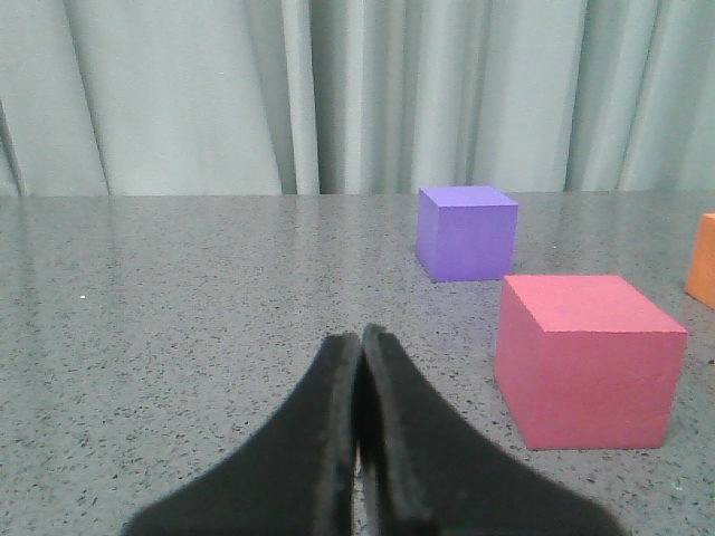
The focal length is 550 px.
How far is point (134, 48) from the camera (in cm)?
58.9
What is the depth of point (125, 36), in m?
0.584
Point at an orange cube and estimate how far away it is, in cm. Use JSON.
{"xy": [696, 287], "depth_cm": 39.2}
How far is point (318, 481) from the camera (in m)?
0.064
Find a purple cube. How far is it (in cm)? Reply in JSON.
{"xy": [465, 222], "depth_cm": 39.9}
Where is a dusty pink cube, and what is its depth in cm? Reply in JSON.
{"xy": [589, 357], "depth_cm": 22.7}
